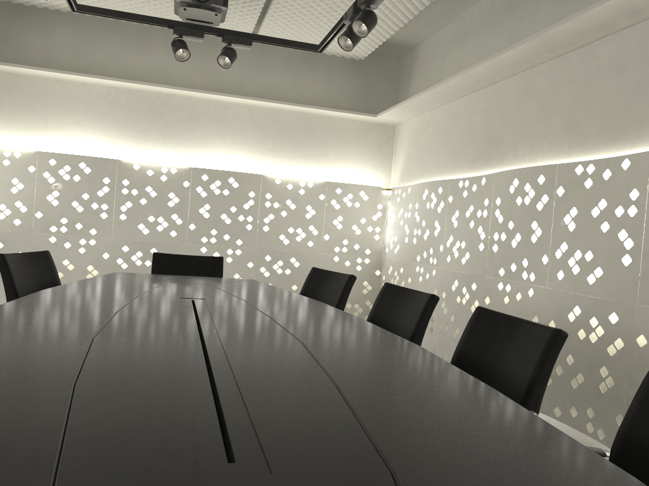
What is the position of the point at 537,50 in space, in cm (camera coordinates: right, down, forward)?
(114, -104, 302)

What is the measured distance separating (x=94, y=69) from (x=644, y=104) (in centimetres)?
405

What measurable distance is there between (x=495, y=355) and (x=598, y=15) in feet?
5.74

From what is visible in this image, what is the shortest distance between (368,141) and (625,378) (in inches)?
134

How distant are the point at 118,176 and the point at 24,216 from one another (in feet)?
2.54

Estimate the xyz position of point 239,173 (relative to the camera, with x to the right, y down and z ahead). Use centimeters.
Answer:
(-73, -60, 485)

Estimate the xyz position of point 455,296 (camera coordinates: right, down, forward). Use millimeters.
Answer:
(897, 367, 3851)

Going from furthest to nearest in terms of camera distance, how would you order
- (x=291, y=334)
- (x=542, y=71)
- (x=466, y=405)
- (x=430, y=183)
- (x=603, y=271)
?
1. (x=430, y=183)
2. (x=542, y=71)
3. (x=603, y=271)
4. (x=291, y=334)
5. (x=466, y=405)

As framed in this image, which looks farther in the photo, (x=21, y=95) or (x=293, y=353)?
(x=21, y=95)

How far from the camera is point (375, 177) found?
210 inches

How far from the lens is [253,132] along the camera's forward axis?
502 cm

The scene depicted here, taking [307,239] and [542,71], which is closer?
[542,71]

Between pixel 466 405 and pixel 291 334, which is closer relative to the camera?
pixel 466 405

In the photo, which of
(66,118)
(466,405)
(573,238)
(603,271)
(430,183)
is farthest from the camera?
(66,118)

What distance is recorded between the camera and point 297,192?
5021mm

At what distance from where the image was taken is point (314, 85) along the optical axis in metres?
5.15

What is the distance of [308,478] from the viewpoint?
2.26ft

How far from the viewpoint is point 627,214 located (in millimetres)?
2462

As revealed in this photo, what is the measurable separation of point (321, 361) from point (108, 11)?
2693 millimetres

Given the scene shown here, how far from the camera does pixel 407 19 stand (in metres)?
3.97

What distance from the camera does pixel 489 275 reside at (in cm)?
349

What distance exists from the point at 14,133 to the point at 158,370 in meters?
4.19

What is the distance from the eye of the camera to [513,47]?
119 inches
